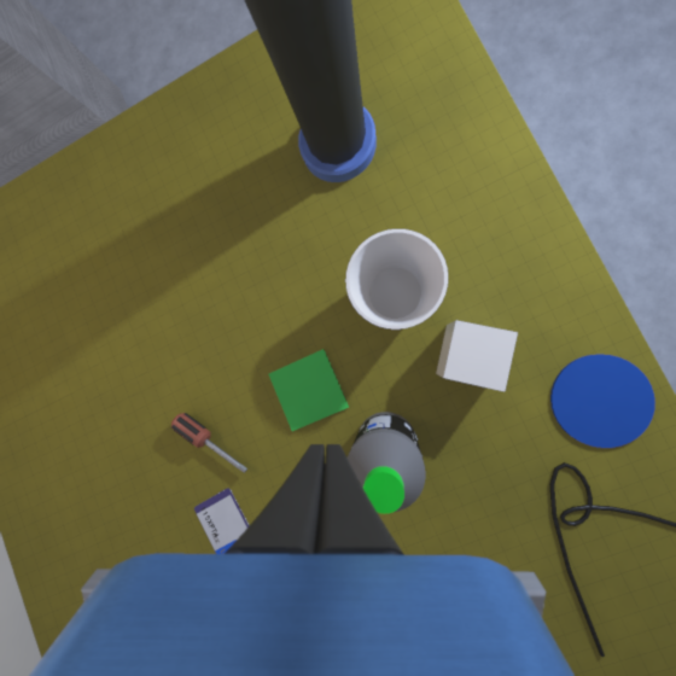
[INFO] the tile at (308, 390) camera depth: 16 inches
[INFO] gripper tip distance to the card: 14 inches
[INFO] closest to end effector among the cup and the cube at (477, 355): the cube
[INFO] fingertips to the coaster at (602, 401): 14 inches
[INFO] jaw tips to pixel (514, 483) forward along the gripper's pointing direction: 8 inches
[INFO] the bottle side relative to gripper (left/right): right
